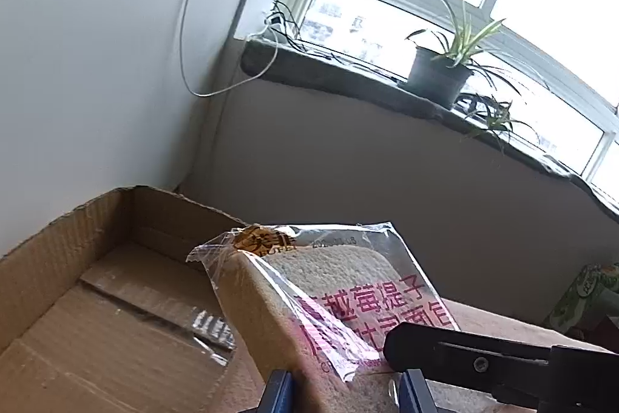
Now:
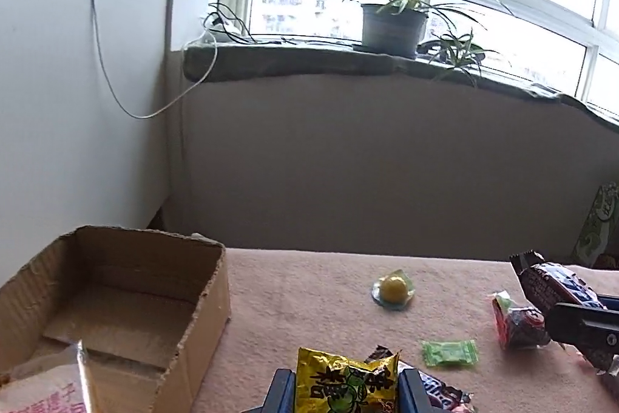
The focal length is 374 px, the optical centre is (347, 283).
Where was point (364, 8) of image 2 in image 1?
[419, 50]
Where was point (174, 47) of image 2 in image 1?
[237, 35]
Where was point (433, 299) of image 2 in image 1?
hidden
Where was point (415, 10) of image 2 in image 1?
[464, 65]
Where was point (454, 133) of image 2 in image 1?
[469, 187]
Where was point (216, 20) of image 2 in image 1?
[276, 19]
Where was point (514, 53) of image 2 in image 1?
[536, 123]
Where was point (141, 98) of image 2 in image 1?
[198, 75]
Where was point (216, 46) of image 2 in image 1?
[277, 46]
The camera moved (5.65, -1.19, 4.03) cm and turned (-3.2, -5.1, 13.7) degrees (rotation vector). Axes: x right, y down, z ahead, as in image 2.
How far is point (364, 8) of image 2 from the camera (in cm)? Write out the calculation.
In image 1: (419, 50)
Lens distortion: too large to triangulate
Depth ≈ 64.7 cm
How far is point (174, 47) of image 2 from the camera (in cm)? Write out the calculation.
In image 1: (237, 35)
Lens distortion: too large to triangulate
Depth ≈ 58.2 cm
